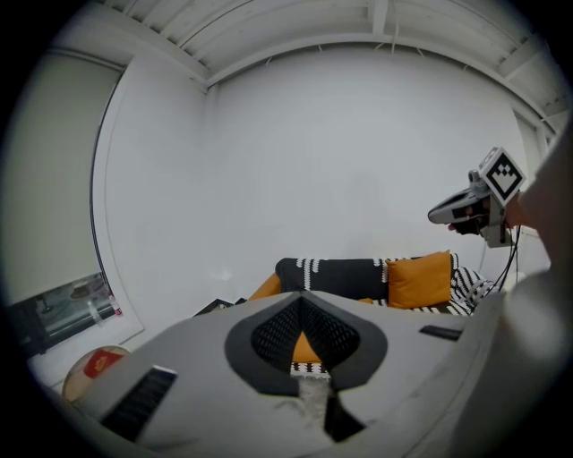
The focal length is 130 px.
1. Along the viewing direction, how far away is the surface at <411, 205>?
0.794 m.
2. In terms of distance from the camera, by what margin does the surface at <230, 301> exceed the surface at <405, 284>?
0.556 m.
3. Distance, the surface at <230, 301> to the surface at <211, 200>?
1.060 m.
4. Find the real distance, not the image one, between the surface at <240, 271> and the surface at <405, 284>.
1.345 m.
